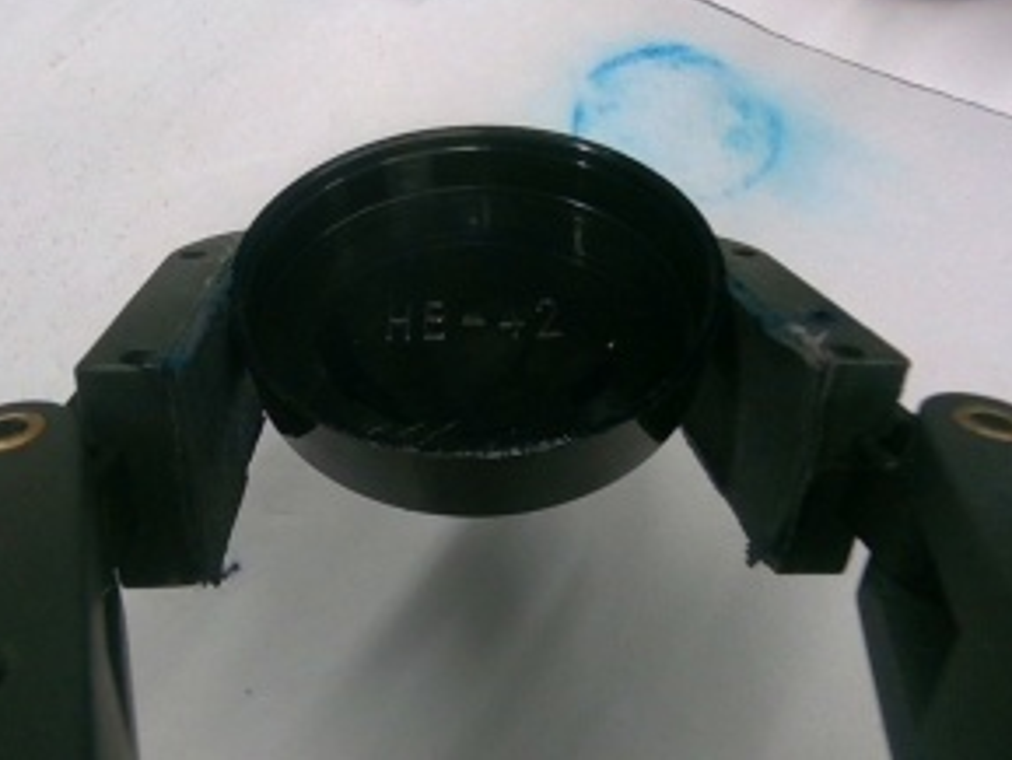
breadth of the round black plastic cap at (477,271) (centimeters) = 5.6
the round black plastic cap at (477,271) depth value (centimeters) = 10.6
